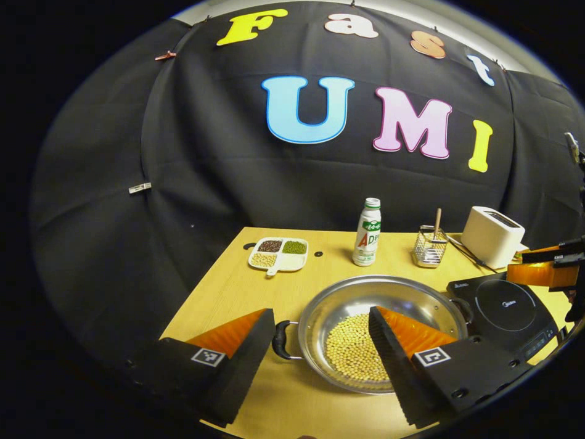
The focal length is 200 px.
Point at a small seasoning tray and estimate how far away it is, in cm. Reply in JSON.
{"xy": [287, 261], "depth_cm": 51.4}
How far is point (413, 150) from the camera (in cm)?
69.0
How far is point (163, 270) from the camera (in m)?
0.579
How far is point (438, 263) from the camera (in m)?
0.490
